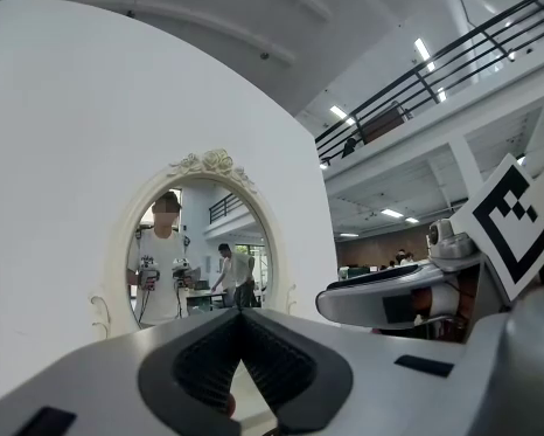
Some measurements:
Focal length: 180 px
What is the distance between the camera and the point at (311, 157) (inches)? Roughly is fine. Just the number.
39

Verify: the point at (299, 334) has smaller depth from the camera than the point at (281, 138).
Yes

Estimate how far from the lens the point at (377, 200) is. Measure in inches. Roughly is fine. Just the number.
158

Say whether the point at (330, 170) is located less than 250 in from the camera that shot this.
Yes

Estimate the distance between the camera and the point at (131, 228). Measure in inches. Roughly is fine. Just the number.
13

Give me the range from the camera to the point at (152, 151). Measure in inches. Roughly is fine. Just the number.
16

